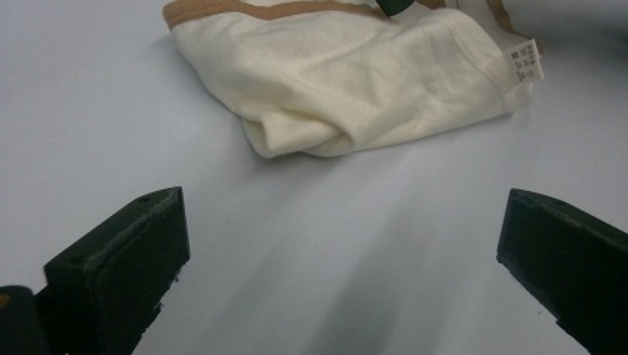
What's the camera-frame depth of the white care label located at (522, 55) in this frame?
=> 0.169 m
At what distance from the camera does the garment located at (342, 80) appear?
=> 0.152 m
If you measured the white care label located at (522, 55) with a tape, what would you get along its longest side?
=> 0.020 m
